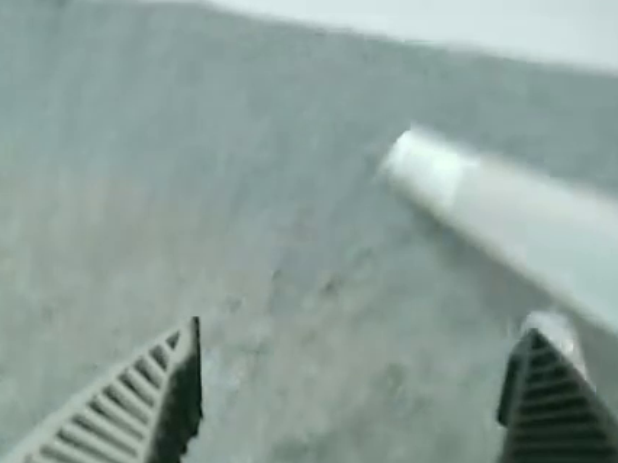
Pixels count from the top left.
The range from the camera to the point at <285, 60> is 0.451 metres.
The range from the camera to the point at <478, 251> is 0.317 metres.
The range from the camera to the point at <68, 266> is 0.296 metres.
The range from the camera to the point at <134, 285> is 0.293 metres.
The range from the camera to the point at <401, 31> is 0.495 metres.
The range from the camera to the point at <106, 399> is 0.104 metres.
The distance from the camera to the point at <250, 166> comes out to 0.367 metres.
